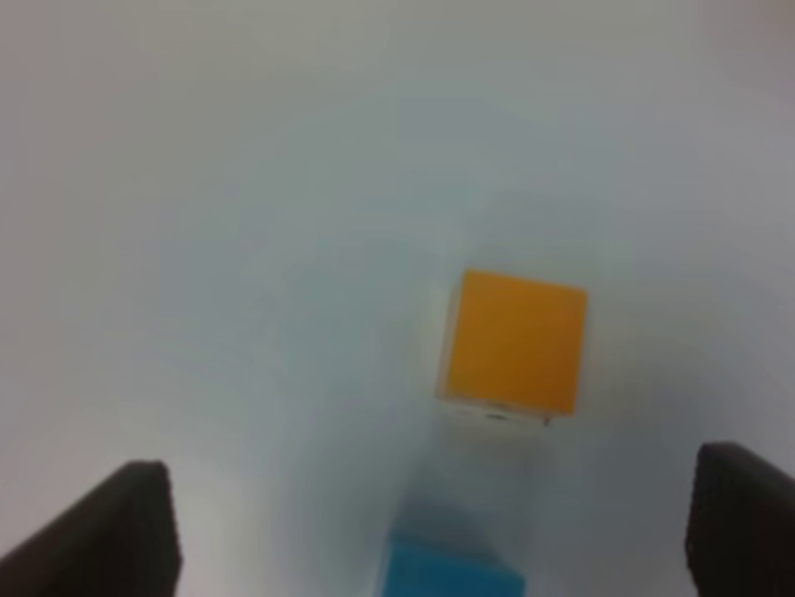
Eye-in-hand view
1. Someone sees this photo directly on a screen. Which half, left or right, should they look at to find the orange cube @ (x=517, y=342)?
right
2. If an object at the centre and the orange cube @ (x=517, y=342) were listed from left to right, would the orange cube @ (x=517, y=342) be listed after or before the centre object?
after
